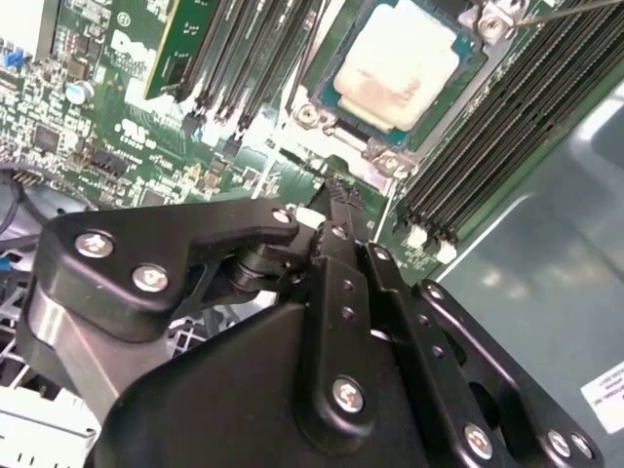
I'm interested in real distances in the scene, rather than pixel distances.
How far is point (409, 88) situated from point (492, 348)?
114mm

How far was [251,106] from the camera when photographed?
180mm

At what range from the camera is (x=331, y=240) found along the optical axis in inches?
4.97

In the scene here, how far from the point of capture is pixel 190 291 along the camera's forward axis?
0.096 m

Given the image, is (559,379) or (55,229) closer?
(55,229)

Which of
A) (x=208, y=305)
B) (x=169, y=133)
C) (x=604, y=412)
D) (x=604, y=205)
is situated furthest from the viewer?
(x=169, y=133)

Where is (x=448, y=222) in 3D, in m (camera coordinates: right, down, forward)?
(0.076, -0.005, 0.212)

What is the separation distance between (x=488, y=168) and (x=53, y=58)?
21.2 centimetres

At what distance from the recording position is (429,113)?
0.591 feet

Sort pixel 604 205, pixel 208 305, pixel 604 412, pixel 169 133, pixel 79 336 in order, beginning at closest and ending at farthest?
pixel 79 336 < pixel 208 305 < pixel 604 412 < pixel 604 205 < pixel 169 133

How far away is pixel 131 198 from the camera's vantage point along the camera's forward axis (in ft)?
0.694

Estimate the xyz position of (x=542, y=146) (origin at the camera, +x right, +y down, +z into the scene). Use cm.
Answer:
(11.4, -4.2, 18.7)

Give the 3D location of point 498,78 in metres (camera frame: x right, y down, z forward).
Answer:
(0.084, -0.069, 0.171)

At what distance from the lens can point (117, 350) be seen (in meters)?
0.065

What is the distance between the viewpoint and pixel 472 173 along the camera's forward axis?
196 millimetres

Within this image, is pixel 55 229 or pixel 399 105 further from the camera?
pixel 399 105

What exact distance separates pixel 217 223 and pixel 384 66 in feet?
0.362

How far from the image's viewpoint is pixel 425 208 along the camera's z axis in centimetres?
20.5

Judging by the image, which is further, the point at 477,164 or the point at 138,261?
the point at 477,164

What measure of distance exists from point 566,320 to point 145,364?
152 millimetres

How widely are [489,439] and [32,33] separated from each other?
0.211 m

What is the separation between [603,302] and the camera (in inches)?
5.46

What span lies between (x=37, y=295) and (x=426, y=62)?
6.27 inches
